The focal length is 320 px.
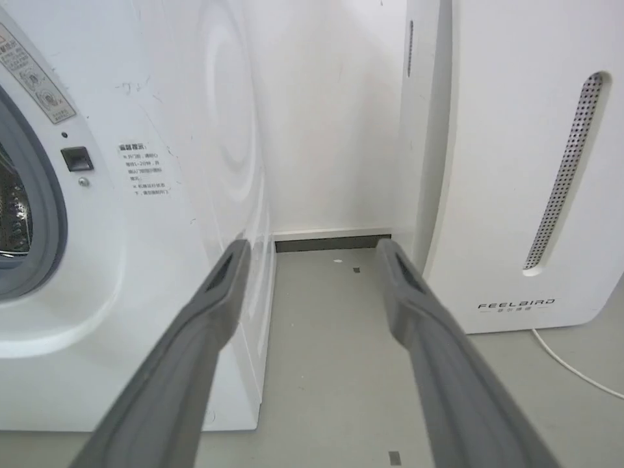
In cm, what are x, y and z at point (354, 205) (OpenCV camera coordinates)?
(11.8, -7.8, 88.6)

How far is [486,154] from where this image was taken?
433 mm

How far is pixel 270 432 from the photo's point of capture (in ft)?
1.767

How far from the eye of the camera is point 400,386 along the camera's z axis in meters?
0.596

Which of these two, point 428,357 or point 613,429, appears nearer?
point 428,357

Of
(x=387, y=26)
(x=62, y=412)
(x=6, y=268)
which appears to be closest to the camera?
(x=6, y=268)

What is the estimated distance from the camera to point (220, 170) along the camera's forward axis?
39.6cm

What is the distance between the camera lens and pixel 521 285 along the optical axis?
576mm

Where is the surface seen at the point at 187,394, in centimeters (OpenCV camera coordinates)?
(-2.6, 3.3, 6.6)

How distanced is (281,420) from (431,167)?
1.615 feet

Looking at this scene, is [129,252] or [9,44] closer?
[9,44]

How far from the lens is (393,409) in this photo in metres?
0.560

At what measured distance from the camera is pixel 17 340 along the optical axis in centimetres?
41.5

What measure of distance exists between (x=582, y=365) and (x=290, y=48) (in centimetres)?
85.9

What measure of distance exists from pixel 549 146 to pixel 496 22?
0.181 m

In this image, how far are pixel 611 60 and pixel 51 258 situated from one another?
2.263 ft

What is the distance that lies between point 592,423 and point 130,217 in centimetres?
74.2

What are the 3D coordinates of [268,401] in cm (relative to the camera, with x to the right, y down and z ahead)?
(-7.9, 30.9, 58.8)

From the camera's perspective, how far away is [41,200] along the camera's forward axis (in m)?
0.304

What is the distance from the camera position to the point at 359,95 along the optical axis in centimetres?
72.4

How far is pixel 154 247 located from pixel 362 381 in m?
0.471

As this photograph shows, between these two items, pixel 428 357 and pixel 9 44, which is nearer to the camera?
pixel 428 357

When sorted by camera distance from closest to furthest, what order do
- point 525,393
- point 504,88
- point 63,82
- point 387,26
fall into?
point 63,82 < point 504,88 < point 525,393 < point 387,26
